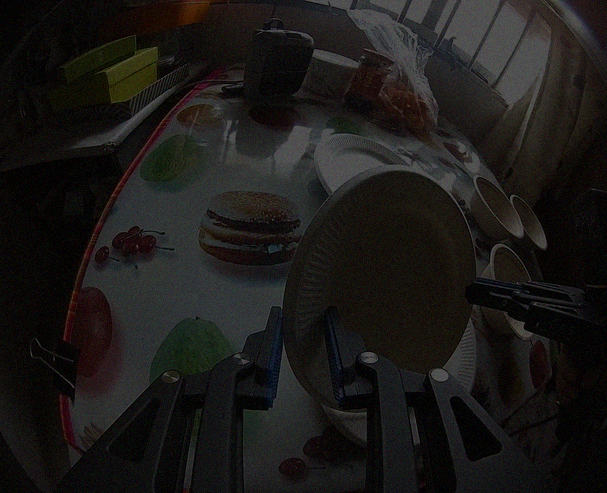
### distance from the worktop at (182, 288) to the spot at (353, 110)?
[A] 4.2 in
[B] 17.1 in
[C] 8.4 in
B

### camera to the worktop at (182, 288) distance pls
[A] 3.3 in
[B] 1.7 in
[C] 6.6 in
C

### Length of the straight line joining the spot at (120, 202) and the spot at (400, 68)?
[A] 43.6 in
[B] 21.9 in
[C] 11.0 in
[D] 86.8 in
B

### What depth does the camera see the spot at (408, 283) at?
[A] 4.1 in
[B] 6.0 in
B

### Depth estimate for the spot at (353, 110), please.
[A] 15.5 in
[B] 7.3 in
A

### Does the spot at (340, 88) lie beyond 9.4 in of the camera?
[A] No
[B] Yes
B

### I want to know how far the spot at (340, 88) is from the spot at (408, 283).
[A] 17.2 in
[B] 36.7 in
A

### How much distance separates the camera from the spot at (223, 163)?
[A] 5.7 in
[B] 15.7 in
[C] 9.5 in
C

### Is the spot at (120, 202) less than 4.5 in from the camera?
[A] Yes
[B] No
B

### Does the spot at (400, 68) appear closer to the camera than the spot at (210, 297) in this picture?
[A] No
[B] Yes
A

